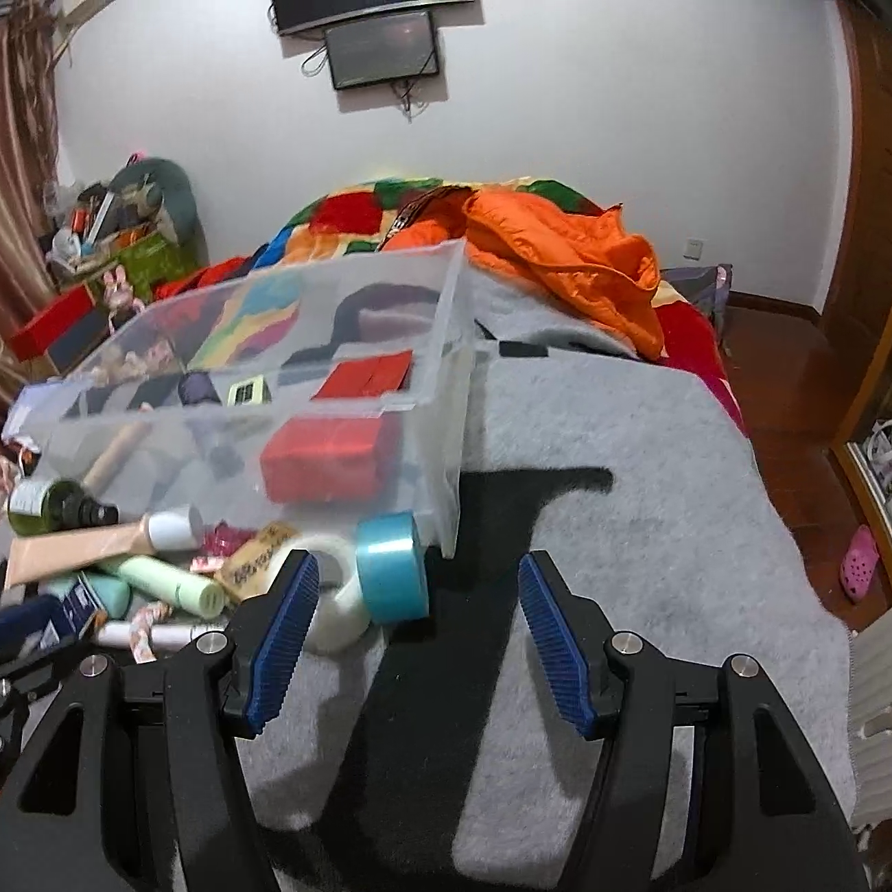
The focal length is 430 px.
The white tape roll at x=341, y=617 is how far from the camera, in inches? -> 5.1 in from the camera.
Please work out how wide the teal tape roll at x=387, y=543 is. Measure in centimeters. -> About 2.1 cm.
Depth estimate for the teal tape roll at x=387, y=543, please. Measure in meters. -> The teal tape roll at x=387, y=543 sits about 0.134 m away.
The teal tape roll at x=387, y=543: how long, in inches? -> 1.4 in, roughly.
